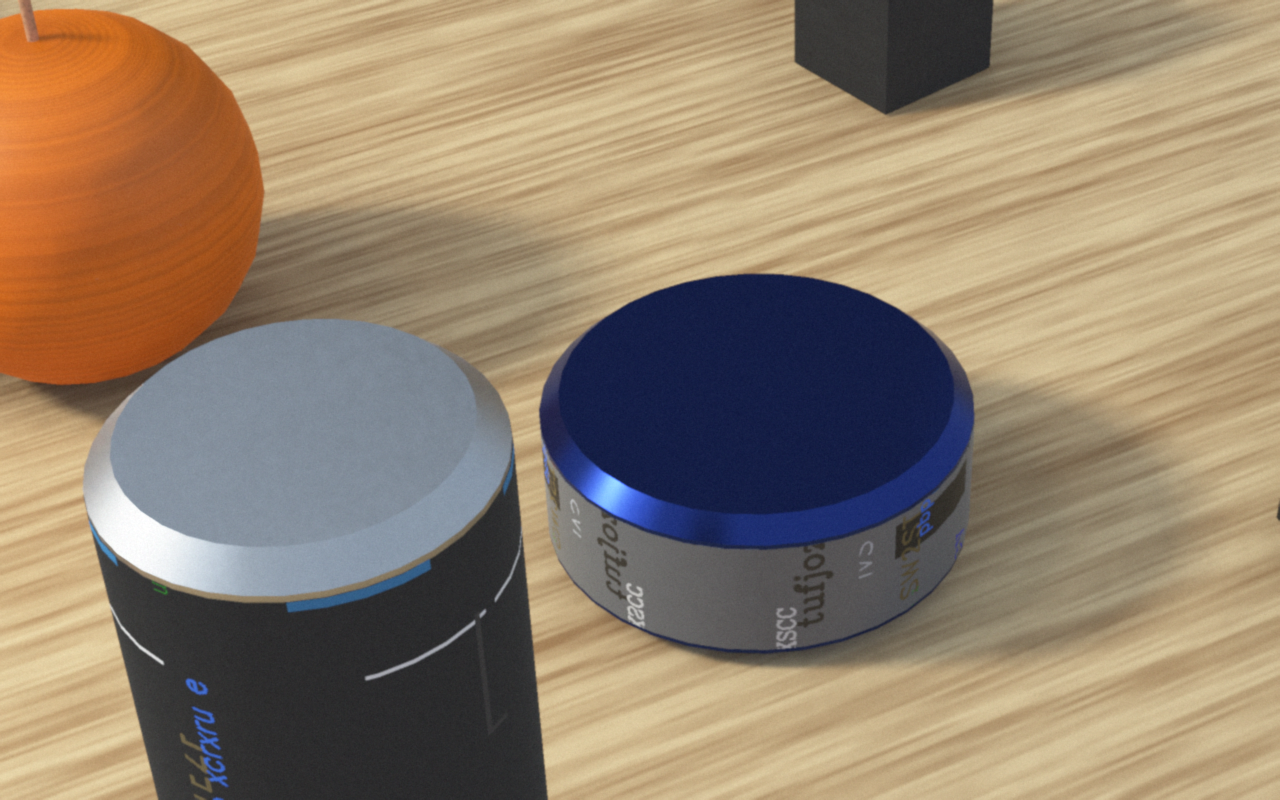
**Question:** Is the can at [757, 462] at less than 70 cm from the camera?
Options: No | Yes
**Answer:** Yes

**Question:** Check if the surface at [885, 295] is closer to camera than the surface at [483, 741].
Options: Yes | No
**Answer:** No

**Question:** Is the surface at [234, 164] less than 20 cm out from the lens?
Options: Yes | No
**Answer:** No

